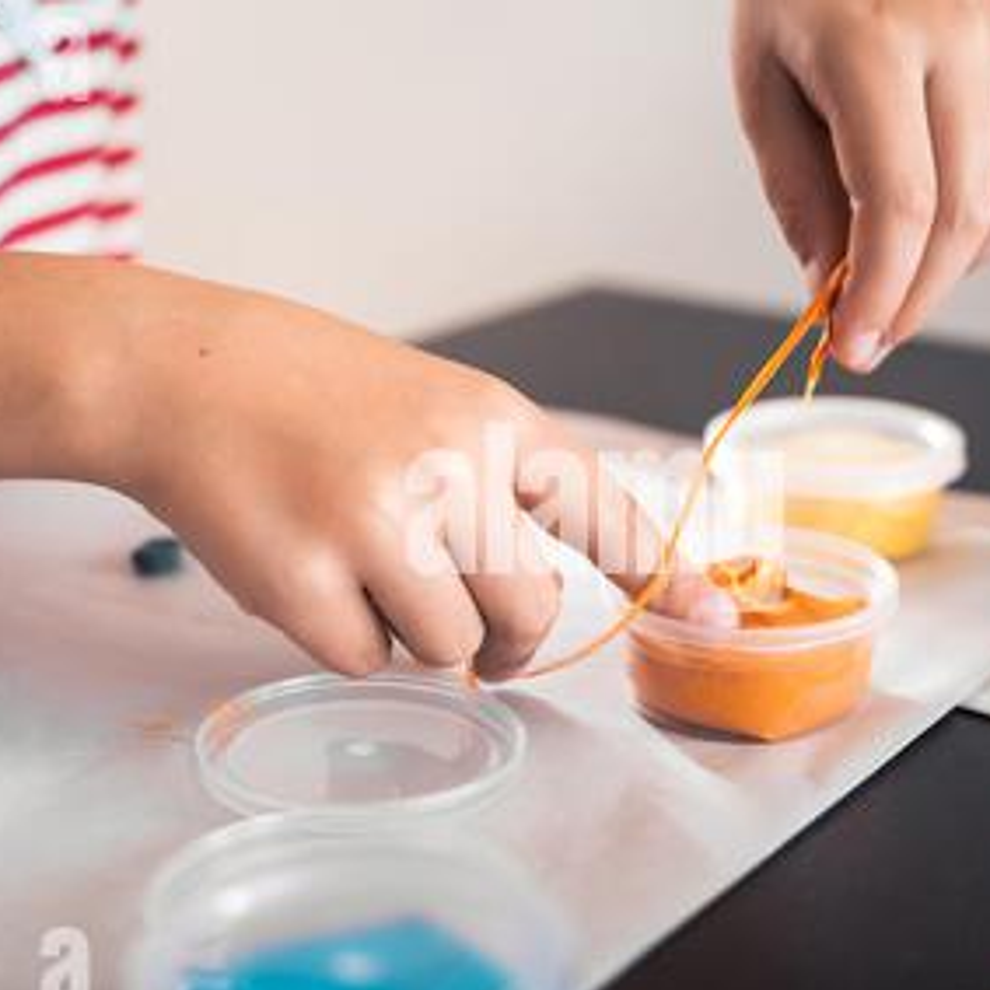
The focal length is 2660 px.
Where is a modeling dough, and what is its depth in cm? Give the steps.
Location: (753, 666)
Edges: (634, 676), (872, 645)
Span in the image = √((872 − 634)² + (676 − 645)²) = 240 px
Physical span ≈ 5.0 cm
Depth = focal length × physical span / span in the image = 2660 × 5.0 / 240 = 55.4 cm
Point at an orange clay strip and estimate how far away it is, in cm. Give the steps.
Location: (708, 460)
Edges: (533, 676), (848, 267)
Span in the image = √((848 − 533)² + (676 − 267)²) = 516 px
Physical span ≈ 11.9 cm
Depth = focal length × physical span / span in the image = 2660 × 11.9 / 516 = 61.3 cm
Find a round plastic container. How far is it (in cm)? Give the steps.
Location: (348, 946)
Edges: (138, 939), (571, 953)
Span in the image = √((571 − 138)² + (953 − 939)²) = 433 px
Physical span ≈ 7.4 cm
Depth = focal length × physical span / span in the image = 2660 × 7.4 / 433 = 45.5 cm
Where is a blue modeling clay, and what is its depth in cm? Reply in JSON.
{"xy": [351, 988], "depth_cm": 44.5}
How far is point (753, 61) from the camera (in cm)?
62.7
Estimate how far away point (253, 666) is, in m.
0.579
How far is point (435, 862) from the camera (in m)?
0.466
